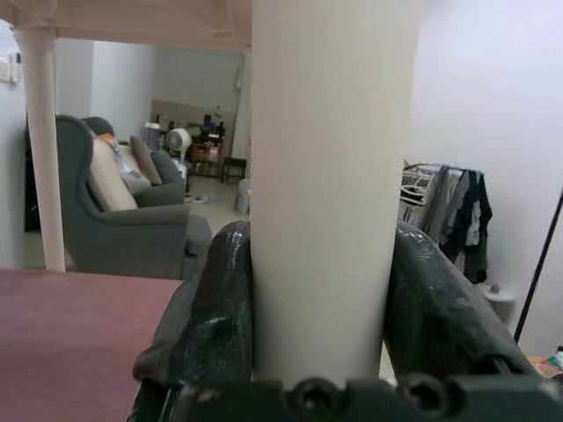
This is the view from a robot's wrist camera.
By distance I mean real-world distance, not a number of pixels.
range point column 290, row 83 to point column 274, row 258 = 32 millimetres
estimated depth of point column 326, row 344 = 70 millimetres
point column 395, row 198 camera distance = 68 millimetres
Euclidean point column 326, row 344–point column 392, row 163 = 37 millimetres
point column 274, row 258 range from camera = 69 millimetres
camera range to point column 392, row 163 = 65 millimetres
